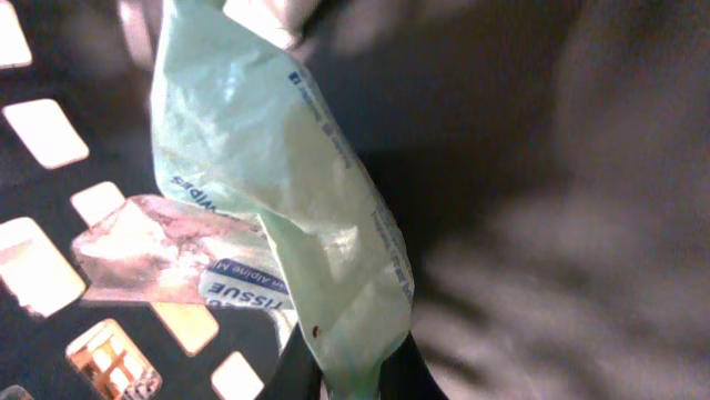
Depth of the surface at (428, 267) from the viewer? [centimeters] 10.3 centimeters
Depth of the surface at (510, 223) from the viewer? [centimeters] 8.7 centimeters
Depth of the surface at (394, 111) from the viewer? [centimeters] 8.8 centimeters
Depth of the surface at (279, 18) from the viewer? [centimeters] 8.1 centimeters
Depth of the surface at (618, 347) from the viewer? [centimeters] 8.8 centimeters
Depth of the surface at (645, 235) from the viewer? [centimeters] 7.5 centimeters
